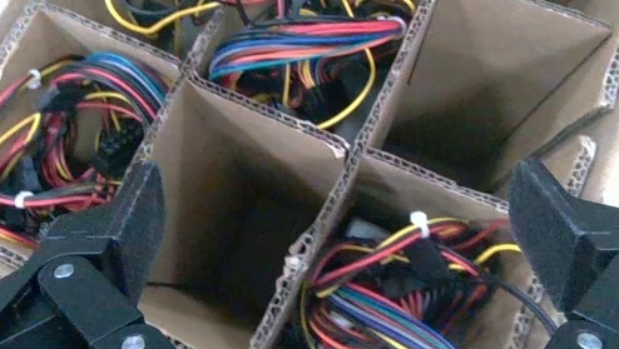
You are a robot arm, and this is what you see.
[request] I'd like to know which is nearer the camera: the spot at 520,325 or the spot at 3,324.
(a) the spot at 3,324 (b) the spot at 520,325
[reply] a
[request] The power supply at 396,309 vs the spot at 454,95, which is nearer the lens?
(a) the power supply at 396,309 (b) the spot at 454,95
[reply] a
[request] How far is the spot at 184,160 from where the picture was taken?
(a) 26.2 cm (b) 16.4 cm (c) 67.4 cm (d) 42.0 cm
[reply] a
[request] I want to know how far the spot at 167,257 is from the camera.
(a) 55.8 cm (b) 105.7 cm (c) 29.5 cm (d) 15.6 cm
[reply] c
